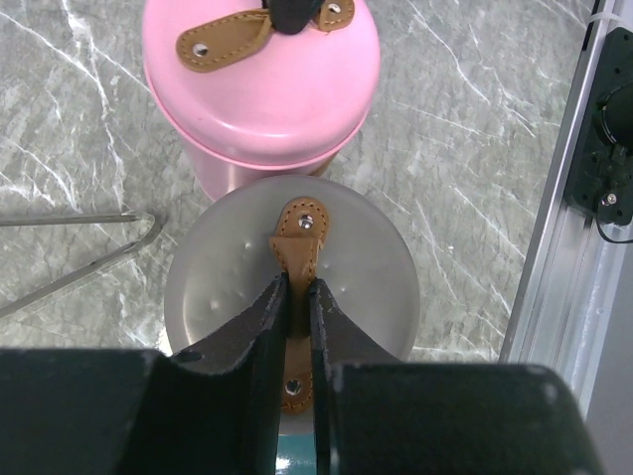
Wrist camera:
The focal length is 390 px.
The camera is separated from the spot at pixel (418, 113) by 35.5 centimeters.
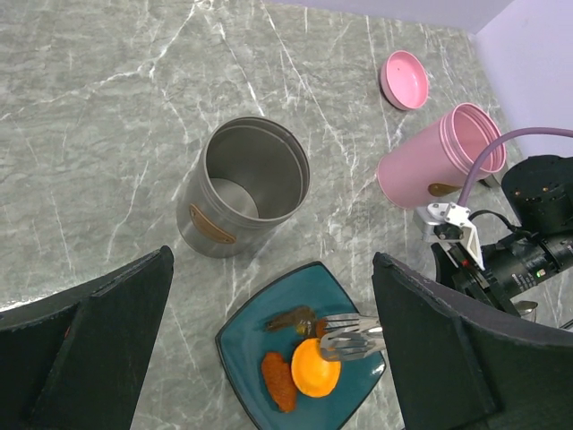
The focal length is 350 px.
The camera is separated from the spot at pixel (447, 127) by 46.6 centimeters.
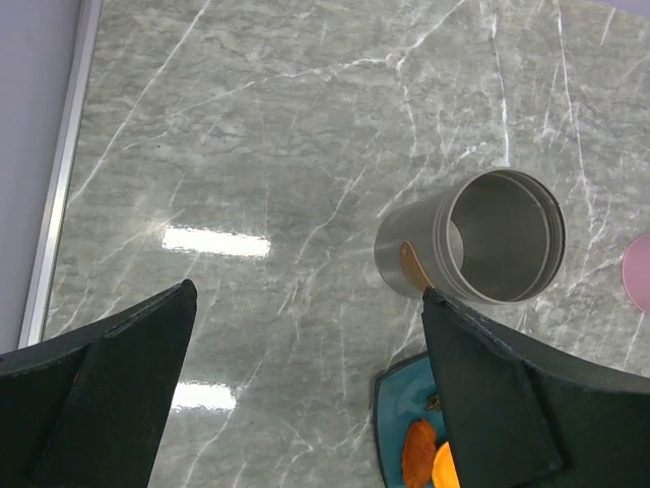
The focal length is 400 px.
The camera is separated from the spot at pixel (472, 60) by 48.6 centimeters.
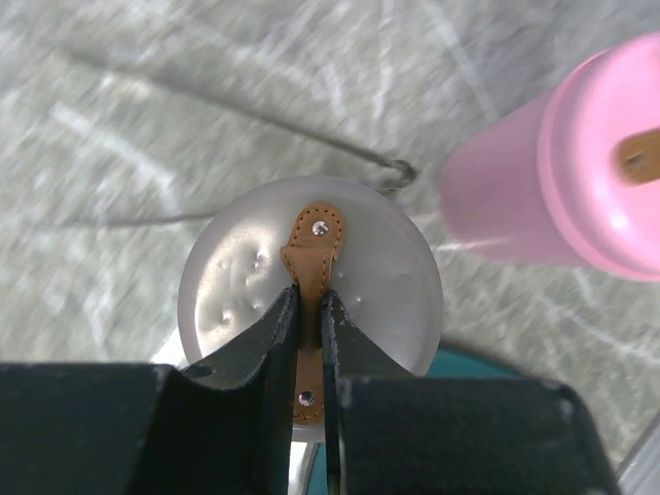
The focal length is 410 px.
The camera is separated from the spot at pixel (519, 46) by 32.4 centimeters.
